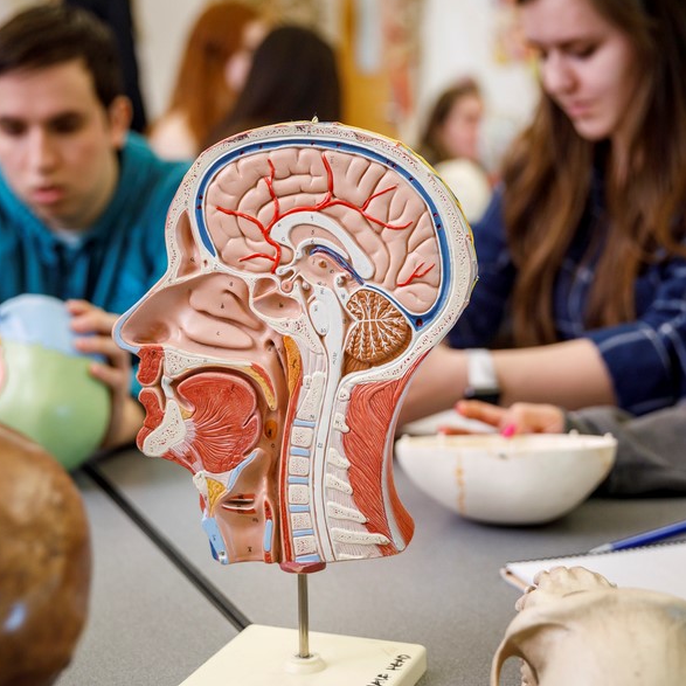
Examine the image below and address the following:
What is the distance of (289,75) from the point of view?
2662 mm

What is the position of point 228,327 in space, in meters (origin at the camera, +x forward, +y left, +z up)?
(0.80, 0.08, 0.01)

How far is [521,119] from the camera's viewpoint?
14.9 feet

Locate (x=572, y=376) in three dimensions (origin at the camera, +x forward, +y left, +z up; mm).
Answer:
(1518, -303, -45)

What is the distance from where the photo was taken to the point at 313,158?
2.47ft

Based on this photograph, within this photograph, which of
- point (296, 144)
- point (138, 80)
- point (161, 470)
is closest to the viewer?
point (296, 144)

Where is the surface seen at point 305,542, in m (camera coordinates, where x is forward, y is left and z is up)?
(0.79, 0.03, -0.14)

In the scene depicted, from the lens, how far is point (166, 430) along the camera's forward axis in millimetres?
788

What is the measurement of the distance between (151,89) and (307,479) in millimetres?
5193

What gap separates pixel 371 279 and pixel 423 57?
474 centimetres

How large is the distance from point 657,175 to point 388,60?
4.18 meters

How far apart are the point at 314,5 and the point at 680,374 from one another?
14.6ft

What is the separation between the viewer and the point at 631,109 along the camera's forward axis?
1.67 metres

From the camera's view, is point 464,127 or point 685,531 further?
point 464,127

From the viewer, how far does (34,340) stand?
1251mm

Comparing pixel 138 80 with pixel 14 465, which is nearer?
pixel 14 465

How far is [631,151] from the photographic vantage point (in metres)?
1.69

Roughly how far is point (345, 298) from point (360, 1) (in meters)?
5.17

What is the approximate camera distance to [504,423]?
124 centimetres

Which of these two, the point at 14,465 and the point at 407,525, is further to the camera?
the point at 407,525

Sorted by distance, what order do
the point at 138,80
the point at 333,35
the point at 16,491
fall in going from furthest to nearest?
the point at 333,35
the point at 138,80
the point at 16,491

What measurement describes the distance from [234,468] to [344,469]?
0.08 m

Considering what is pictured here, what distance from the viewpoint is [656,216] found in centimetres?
164
